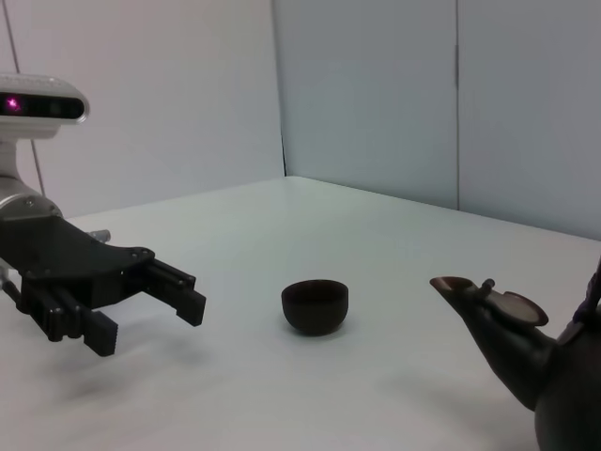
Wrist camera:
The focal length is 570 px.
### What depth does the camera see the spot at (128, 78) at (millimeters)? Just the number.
817

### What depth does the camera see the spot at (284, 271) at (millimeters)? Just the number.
561

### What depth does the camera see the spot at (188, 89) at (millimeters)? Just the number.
872

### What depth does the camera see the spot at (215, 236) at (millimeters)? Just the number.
694

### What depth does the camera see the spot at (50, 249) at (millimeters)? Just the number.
379

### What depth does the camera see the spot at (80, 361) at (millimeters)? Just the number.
414

